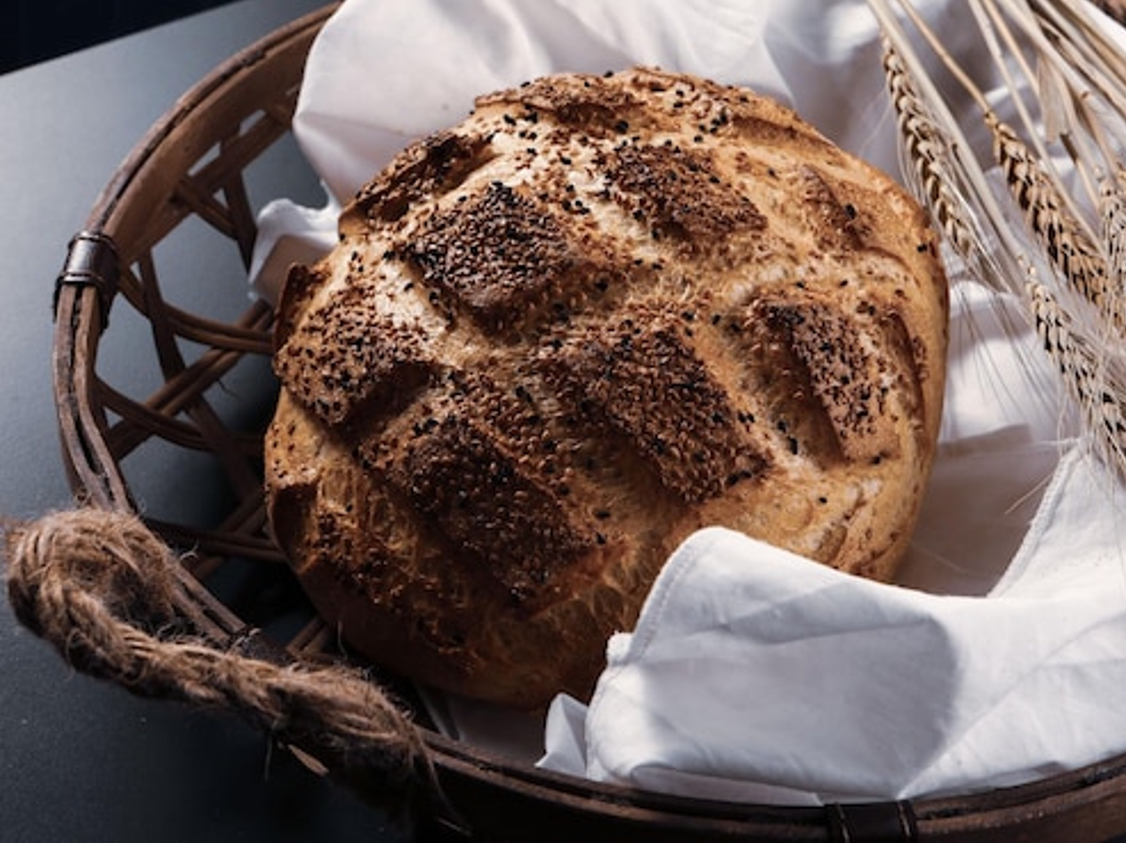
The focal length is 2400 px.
- Please tell me how long the crusty bread loaf seen at <597, 371> is.
- 21.3 centimetres
- Could you tell me how far apart the crusty bread loaf seen at <597, 371> and the metal basket clip seen at <90, 268> really are?
- 17.9 centimetres
- From the camera, how far is the crusty bread loaf seen at <597, 371>?
- 69.6 centimetres
